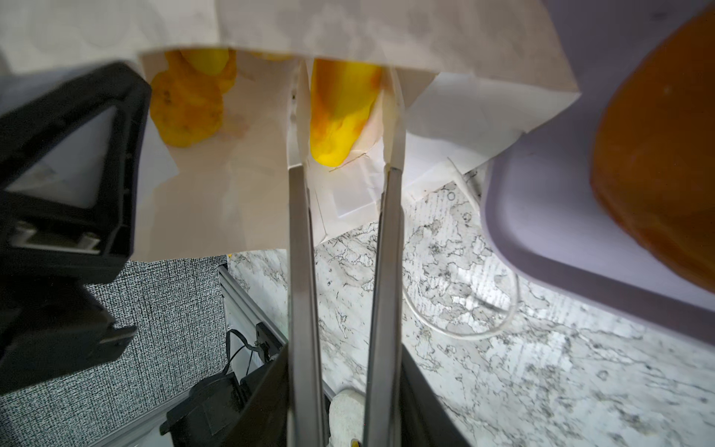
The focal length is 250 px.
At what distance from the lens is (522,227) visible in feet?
0.448

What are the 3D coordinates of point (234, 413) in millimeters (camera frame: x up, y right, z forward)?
(-225, -136, 304)

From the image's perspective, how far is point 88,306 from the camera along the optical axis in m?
0.095

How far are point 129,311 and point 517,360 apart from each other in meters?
0.649

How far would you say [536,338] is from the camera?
0.468 feet

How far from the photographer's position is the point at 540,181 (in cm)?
12.7

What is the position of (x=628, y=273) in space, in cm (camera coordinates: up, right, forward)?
(-2.4, 12.4, 11.1)

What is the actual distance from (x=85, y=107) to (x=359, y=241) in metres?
0.188

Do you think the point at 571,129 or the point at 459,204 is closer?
the point at 571,129

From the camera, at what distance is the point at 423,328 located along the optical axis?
19.8cm

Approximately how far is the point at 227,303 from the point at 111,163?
1.840 ft

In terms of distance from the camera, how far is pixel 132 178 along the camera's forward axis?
0.111 m

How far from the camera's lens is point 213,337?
0.631 m

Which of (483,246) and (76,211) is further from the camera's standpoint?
(483,246)

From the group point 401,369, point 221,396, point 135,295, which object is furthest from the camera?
point 135,295

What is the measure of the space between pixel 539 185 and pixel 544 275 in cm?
4.3

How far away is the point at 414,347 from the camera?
0.680 ft

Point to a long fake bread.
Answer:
[340, 77]
